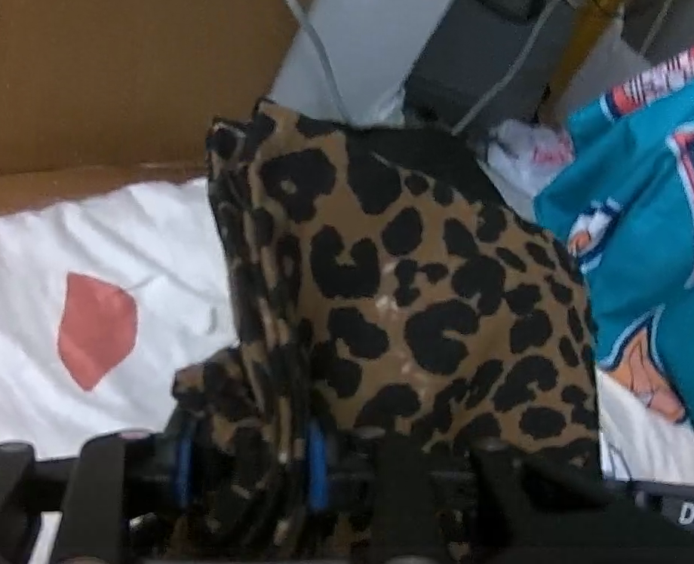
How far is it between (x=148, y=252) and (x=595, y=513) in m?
0.335

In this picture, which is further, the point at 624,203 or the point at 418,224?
the point at 624,203

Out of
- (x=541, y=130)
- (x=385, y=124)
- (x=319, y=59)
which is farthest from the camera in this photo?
(x=541, y=130)

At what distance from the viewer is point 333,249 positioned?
16.7 cm

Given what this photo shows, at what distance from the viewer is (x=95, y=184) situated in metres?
0.400

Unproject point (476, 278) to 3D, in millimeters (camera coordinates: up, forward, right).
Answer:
(1, 191, 46)

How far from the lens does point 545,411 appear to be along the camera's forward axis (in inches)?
7.43

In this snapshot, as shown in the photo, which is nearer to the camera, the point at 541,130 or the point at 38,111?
the point at 38,111

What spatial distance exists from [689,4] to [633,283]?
4.471 ft

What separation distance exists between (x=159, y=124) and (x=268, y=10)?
0.419 ft

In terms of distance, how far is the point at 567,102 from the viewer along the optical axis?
1182mm

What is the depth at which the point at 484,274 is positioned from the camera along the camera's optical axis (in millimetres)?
192

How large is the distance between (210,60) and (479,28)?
0.561 meters

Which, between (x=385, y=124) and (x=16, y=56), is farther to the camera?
(x=385, y=124)

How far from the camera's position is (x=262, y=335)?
0.134 metres

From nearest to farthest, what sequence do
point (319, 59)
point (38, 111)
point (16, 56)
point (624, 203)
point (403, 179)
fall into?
point (403, 179) < point (16, 56) < point (38, 111) < point (319, 59) < point (624, 203)

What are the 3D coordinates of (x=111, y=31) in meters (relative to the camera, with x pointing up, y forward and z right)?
(0.171, 0.322, -0.153)

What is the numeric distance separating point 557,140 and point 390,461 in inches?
33.67

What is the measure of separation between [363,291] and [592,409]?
10.3 cm

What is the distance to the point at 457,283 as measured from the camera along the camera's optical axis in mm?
188

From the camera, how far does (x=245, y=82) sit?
1.416 ft

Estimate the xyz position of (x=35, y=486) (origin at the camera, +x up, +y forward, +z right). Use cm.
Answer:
(-3.5, 7.7, -5.0)

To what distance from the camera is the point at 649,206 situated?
0.485 metres
